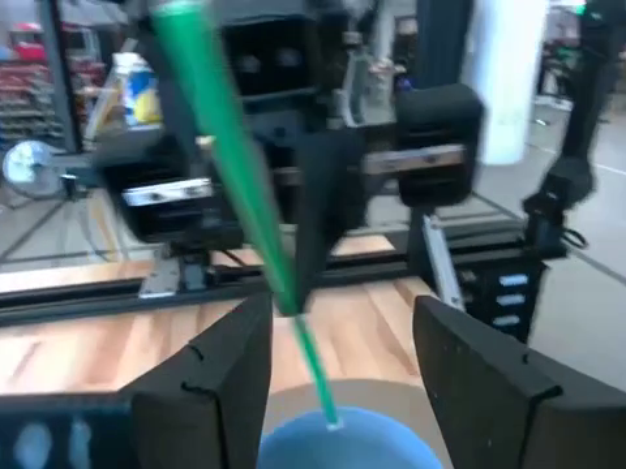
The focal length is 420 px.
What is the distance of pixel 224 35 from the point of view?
0.177m

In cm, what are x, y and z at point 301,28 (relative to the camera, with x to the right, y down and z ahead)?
(-0.5, -8.7, 17.8)

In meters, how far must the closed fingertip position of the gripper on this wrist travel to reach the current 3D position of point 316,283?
0.062

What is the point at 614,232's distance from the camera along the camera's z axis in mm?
2651

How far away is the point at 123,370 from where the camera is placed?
0.514 metres

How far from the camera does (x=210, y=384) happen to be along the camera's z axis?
61mm

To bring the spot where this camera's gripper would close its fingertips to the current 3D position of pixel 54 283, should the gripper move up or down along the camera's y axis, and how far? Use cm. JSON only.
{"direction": "down", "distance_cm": 6.1}

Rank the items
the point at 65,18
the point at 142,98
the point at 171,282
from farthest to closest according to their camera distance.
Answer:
the point at 142,98
the point at 65,18
the point at 171,282

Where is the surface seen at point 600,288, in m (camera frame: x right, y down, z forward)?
(1.426, 0.269, 2.088)

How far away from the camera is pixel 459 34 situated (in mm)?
570

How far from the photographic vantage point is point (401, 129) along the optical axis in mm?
203

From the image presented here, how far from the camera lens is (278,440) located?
1.102 feet

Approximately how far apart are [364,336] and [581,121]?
1.542 ft

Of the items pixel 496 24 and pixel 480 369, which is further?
pixel 496 24

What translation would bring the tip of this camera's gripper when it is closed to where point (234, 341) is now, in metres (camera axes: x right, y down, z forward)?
(-0.023, -0.001, -0.033)

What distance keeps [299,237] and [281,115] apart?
0.070 metres

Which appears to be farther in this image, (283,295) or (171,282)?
(171,282)

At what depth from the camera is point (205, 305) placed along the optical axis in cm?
64.1

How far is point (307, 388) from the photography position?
1.562 ft

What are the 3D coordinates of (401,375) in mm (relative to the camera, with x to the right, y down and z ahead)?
(103, 166, 494)

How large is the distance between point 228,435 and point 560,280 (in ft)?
8.070

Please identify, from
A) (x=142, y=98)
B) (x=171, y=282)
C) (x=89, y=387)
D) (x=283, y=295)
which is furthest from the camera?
(x=142, y=98)

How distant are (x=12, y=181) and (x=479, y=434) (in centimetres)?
426.1

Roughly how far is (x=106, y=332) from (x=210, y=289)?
0.509 feet

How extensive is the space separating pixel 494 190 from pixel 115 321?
11.758ft

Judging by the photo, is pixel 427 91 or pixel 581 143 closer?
pixel 427 91

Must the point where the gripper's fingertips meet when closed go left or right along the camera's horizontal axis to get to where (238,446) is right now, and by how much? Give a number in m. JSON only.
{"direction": "left", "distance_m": 0.022}
